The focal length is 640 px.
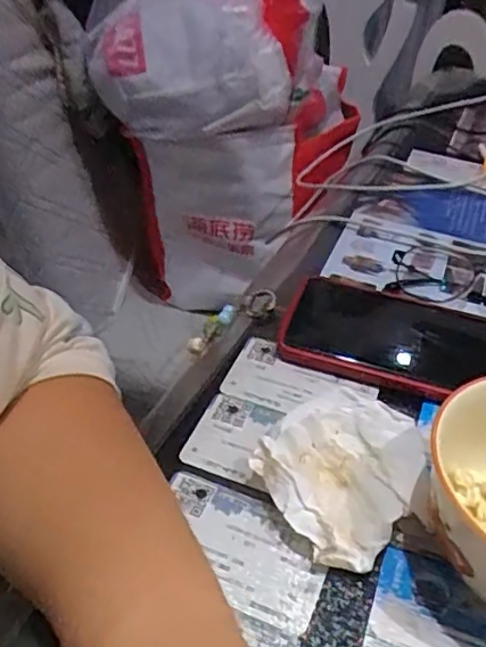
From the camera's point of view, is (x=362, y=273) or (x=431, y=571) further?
(x=362, y=273)

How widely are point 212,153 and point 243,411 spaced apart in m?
0.439

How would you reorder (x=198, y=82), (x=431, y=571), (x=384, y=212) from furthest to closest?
(x=198, y=82)
(x=384, y=212)
(x=431, y=571)

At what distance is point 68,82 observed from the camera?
29.93 inches

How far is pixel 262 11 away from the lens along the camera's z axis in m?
0.693

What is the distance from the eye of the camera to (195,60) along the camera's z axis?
704 millimetres

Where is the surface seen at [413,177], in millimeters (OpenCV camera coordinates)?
(163, -140, 618)

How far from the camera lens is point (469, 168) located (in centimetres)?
64.6

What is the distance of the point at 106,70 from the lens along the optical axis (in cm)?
71.3

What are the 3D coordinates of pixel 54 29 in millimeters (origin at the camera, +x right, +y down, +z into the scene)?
(-212, -329, 734)

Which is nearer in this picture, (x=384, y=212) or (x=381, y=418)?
(x=381, y=418)

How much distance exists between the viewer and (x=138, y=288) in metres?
0.920

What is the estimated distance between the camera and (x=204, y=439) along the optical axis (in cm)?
34.2

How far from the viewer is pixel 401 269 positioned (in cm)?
47.5

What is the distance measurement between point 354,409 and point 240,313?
0.119 meters

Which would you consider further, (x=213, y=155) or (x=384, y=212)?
(x=213, y=155)

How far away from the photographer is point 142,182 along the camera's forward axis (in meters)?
0.806

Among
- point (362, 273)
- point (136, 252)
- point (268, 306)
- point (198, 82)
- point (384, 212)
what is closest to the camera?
point (268, 306)

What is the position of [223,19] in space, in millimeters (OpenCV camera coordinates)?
(-21, -327, 705)

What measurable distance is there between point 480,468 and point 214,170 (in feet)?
1.691

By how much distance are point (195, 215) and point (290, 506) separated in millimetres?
567

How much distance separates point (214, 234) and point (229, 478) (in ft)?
1.739

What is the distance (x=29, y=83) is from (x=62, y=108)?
4.5 centimetres
